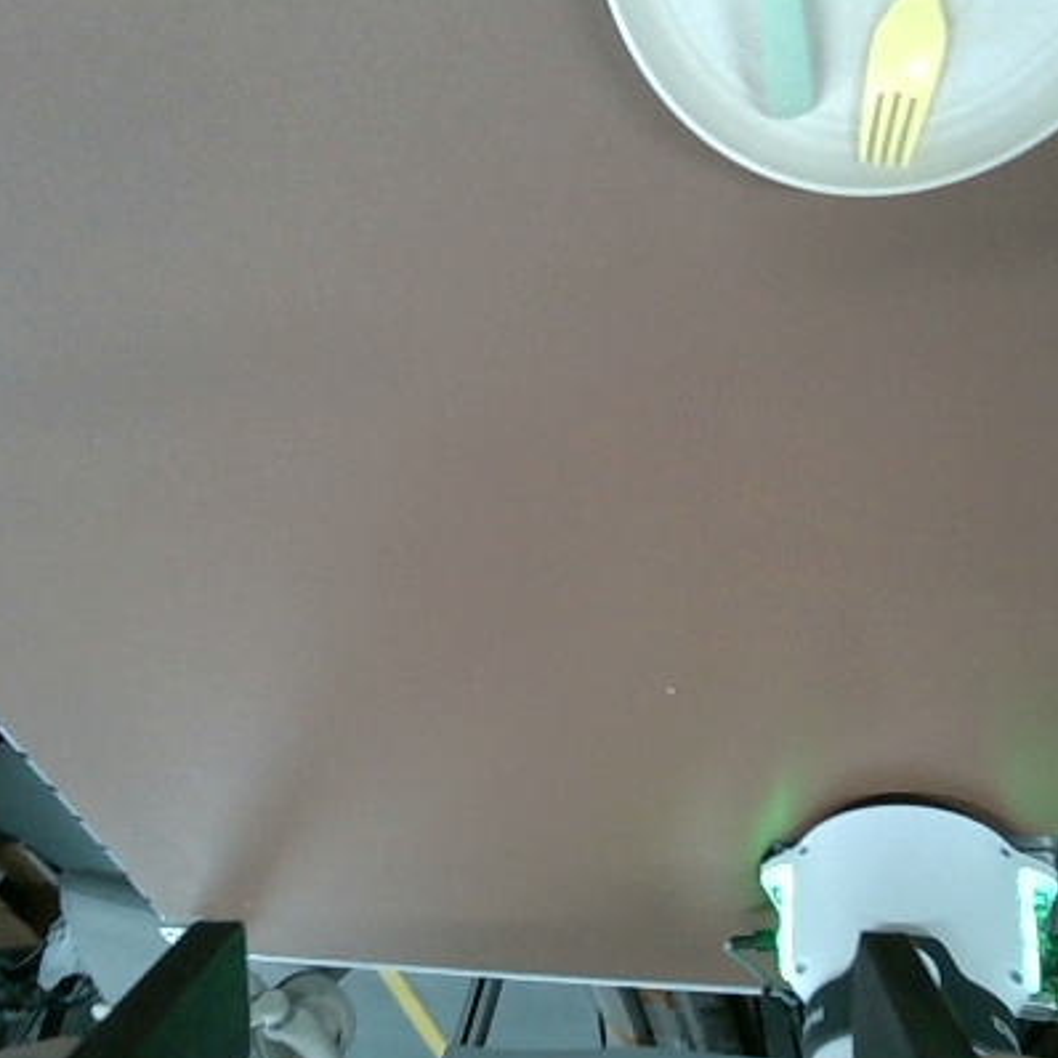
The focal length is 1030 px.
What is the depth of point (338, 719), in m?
0.687
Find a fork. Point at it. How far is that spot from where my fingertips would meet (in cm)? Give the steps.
Where the fingertips would meet: pixel (555, 988), depth ≈ 16.4 cm
Fork: pixel (910, 41), depth ≈ 36.4 cm
Forward = object depth - fingertip depth = 36.4 - 16.4 = 20.0 cm
Right of the fingertips ≈ 11.4 cm
Down from the fingertips ≈ -26.1 cm
Distance = √(forward² + right² + down²) = √(20.0² + 11.4² + (-26.1)²) = 34.8 cm
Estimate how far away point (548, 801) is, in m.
0.705
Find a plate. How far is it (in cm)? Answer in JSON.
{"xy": [1046, 27], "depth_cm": 35.7}
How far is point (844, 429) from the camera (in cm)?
47.7
